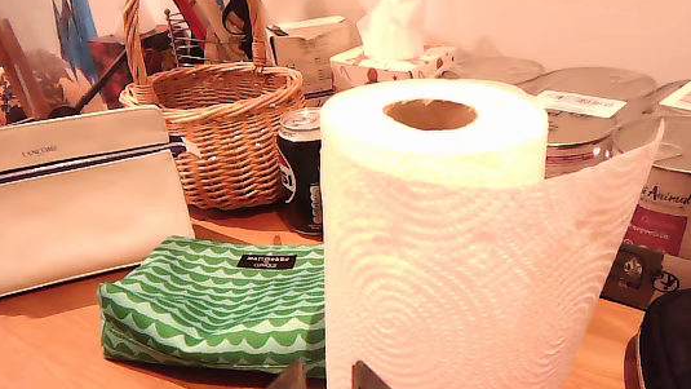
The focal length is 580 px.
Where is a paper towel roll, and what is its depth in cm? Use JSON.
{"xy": [466, 264], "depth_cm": 20.5}
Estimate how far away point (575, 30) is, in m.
0.591
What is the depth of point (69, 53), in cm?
94.4
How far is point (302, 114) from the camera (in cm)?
55.8
